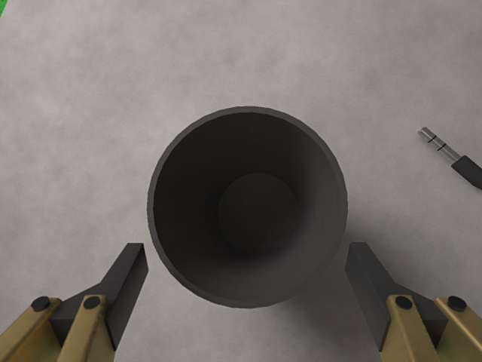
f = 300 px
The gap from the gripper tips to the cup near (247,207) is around 88 mm.
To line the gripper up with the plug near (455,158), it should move 132 mm right and 8 mm up.
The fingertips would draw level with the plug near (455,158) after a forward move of 84 mm.
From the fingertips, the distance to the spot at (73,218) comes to 167 mm.
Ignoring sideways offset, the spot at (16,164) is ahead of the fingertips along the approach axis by 126 mm.
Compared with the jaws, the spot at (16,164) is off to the left.
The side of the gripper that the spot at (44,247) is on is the left.
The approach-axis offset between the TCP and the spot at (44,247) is 84 mm.
